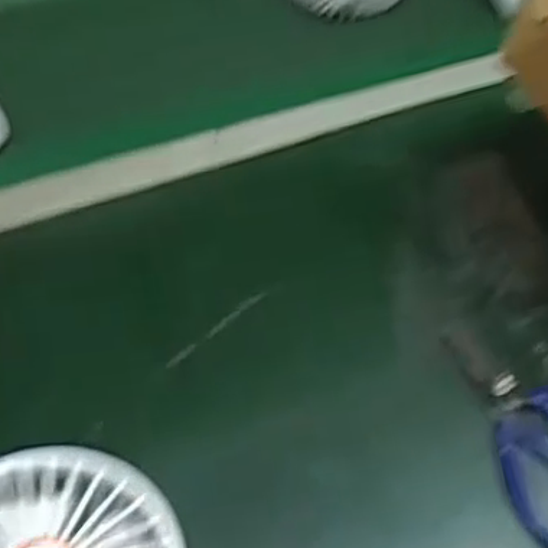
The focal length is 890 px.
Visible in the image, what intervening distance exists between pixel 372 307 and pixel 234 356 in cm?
7.3

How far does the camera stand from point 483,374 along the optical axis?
16.30 inches

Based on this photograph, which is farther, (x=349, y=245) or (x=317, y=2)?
(x=317, y=2)

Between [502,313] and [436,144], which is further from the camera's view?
[436,144]

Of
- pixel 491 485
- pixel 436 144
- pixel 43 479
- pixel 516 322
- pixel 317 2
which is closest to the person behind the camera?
pixel 43 479

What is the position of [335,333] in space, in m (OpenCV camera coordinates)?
(0.030, 0.029, 0.427)

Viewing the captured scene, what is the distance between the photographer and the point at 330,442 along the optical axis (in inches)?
15.46

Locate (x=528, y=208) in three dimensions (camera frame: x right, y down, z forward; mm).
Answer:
(139, -36, 478)

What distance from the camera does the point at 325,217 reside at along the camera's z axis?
1.505ft

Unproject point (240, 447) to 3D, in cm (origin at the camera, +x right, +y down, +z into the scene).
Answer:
(-1.4, 7.5, 38.7)

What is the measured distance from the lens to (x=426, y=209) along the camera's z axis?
0.47 m

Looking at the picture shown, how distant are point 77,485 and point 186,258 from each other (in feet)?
0.51

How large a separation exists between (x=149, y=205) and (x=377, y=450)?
165 millimetres

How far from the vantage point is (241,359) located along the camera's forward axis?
0.42 m

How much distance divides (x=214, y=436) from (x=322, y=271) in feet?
0.34

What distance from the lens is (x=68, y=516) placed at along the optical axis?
0.30 m

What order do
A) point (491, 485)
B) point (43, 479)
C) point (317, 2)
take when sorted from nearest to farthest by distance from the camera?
point (43, 479)
point (491, 485)
point (317, 2)

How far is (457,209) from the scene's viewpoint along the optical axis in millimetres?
473

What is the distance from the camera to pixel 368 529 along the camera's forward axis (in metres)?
0.37

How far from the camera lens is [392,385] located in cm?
41.3

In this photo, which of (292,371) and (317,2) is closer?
(292,371)

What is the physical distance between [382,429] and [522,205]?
160 millimetres
